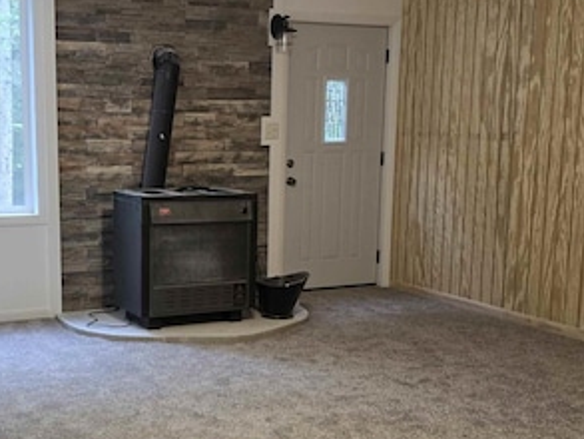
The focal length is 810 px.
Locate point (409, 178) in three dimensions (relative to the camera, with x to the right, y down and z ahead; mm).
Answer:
(864, -303, 6246)

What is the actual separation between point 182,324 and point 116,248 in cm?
66

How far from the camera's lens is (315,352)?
14.6ft

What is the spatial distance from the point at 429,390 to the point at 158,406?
1.28 meters

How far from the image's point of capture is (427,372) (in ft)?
13.6

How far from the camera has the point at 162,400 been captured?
3561 mm

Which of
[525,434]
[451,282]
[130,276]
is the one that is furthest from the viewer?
[451,282]

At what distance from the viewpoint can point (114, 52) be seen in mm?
5095

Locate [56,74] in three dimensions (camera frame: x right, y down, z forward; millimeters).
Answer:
(-1463, -900, 4900)

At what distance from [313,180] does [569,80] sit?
6.13ft

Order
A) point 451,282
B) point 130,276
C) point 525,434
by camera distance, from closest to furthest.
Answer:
1. point 525,434
2. point 130,276
3. point 451,282

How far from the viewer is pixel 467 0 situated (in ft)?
18.7

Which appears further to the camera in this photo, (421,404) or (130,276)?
(130,276)

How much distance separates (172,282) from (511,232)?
2.25 metres

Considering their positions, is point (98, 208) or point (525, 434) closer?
point (525, 434)

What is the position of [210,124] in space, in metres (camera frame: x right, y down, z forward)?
(-0.57, -0.65, 5.52)

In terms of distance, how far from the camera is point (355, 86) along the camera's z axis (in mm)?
6206

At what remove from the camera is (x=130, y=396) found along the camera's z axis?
359 cm

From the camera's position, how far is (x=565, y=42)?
5070mm

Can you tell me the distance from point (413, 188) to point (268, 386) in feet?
9.16

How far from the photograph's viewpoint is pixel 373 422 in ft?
11.2

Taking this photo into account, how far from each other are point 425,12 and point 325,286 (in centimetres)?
212

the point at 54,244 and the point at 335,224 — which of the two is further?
the point at 335,224
